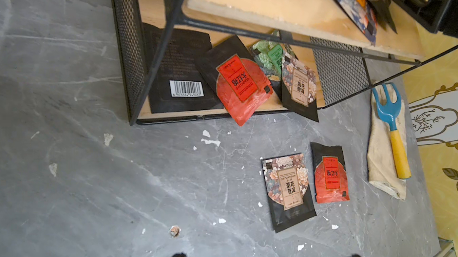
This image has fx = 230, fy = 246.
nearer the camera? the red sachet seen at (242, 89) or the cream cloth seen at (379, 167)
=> the red sachet
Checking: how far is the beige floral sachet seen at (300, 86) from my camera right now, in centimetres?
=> 35.2 cm
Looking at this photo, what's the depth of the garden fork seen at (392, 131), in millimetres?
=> 503 mm
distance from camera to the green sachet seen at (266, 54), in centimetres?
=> 32.4 cm
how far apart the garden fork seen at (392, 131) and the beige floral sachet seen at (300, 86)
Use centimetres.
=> 28.2 cm
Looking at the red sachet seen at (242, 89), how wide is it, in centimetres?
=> 8.6 cm
